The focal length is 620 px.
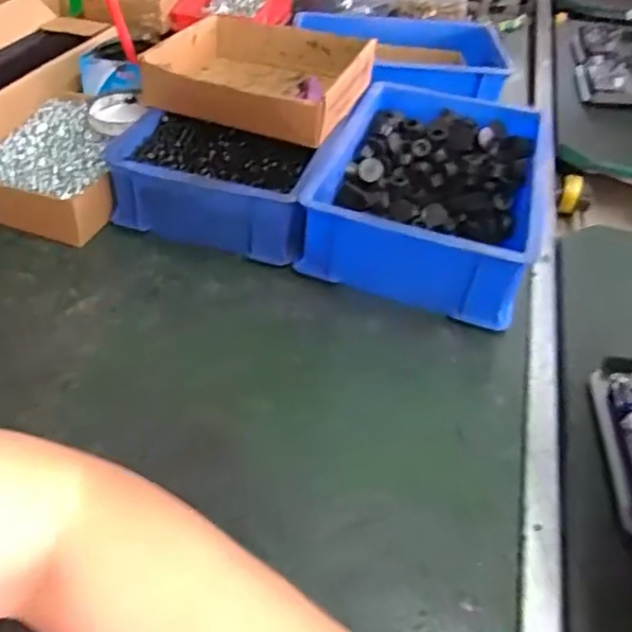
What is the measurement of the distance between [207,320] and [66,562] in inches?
11.51

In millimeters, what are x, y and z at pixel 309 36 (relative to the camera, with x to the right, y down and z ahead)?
(-8, -335, 712)

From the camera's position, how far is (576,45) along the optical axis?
41.78 inches

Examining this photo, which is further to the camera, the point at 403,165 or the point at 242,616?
the point at 403,165

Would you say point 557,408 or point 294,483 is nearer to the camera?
point 294,483

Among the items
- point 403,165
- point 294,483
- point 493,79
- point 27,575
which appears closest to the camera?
point 27,575

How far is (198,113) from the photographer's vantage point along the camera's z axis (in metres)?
0.64

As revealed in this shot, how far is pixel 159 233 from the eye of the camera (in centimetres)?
61.0

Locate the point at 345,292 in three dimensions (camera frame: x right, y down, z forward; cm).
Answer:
(2.4, -2.3, 57.5)

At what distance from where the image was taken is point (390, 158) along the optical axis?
67.5 centimetres

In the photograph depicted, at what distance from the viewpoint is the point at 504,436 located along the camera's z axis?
489 millimetres

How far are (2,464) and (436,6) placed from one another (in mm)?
1040

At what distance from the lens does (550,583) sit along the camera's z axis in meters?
0.41

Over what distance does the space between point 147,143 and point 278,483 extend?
38.0 cm

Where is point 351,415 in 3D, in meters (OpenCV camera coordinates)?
(0.024, 0.073, 0.483)

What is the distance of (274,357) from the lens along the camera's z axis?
513 mm

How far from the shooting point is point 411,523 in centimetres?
43.0

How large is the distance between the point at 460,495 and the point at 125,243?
378mm

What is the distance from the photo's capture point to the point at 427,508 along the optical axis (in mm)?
439

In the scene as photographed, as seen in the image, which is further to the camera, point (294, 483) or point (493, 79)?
point (493, 79)

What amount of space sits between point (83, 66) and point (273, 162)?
276mm

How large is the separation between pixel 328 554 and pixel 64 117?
0.56 meters

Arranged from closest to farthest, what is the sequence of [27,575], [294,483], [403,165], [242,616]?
1. [27,575]
2. [242,616]
3. [294,483]
4. [403,165]
